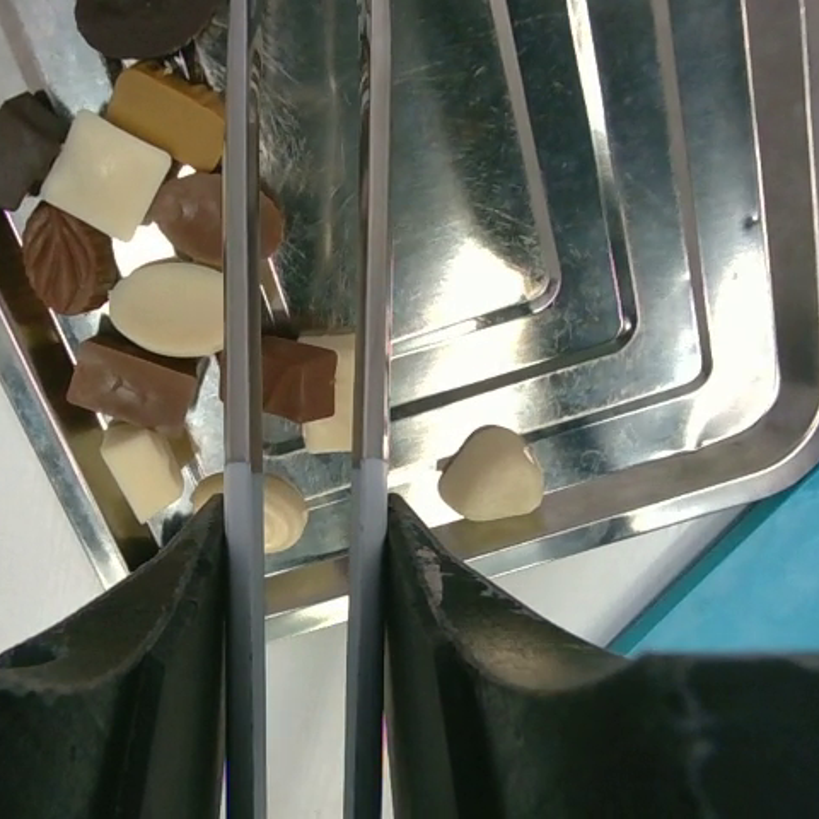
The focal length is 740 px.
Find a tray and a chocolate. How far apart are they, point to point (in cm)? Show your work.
Tray: pixel (623, 294), depth ~ 23.4 cm
Chocolate: pixel (72, 268), depth ~ 20.9 cm
Offset across the image ~ 16.7 cm
Depth offset = 23.4 - 20.9 = 2.5 cm
Straight-line distance = sqrt(offset across the image**2 + depth offset**2) = sqrt(16.7**2 + 2.5**2) = 16.9 cm
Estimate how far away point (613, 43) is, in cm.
20.8
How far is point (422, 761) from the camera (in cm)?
8.1
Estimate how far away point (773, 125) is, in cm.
21.4
